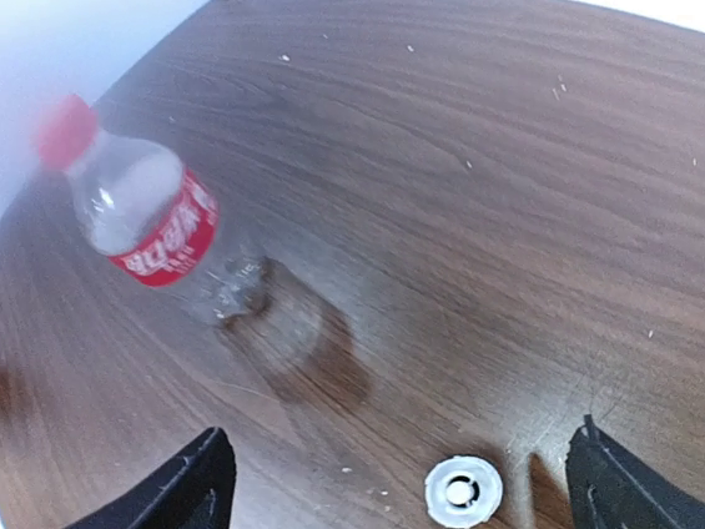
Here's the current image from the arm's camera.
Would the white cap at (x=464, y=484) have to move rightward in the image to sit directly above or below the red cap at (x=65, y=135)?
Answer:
No
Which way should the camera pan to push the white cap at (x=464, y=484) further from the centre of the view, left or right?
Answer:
Left
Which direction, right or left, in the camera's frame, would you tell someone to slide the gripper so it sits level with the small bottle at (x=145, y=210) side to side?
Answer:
Left
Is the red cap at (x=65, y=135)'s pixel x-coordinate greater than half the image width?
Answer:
No
